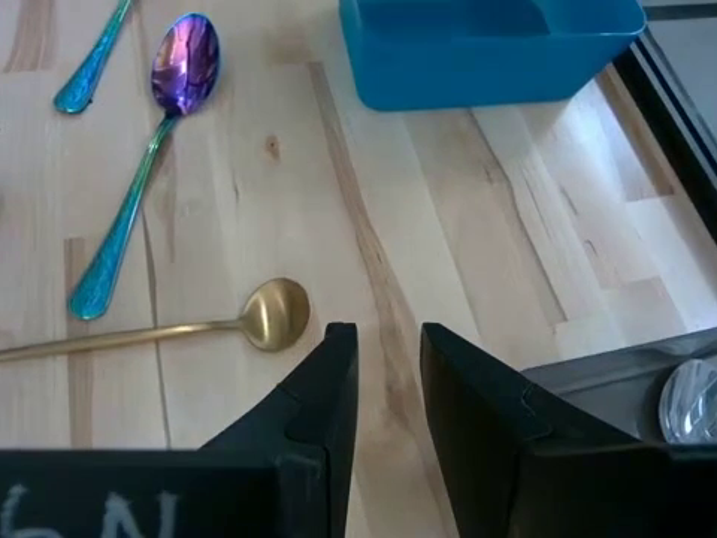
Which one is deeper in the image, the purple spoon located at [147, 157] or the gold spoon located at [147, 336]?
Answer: The purple spoon
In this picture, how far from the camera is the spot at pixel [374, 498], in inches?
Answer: 9.5 in
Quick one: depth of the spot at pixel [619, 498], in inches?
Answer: 1.8 in
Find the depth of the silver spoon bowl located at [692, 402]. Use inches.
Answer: 10.6 in
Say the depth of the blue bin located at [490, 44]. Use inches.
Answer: 11.3 in
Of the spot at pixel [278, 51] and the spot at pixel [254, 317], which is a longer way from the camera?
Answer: The spot at pixel [278, 51]
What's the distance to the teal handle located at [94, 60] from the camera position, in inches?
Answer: 12.5 in
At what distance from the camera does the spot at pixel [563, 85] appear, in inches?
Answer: 13.3 in
